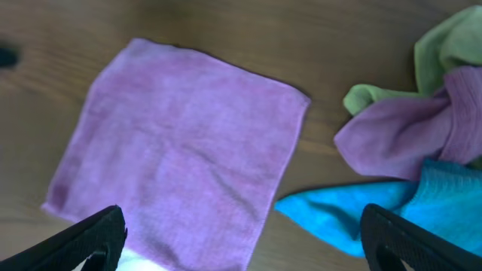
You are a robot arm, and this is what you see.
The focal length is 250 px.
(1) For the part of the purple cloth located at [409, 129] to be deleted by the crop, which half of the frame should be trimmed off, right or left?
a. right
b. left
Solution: a
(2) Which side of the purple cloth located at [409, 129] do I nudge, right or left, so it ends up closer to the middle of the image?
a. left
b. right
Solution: b
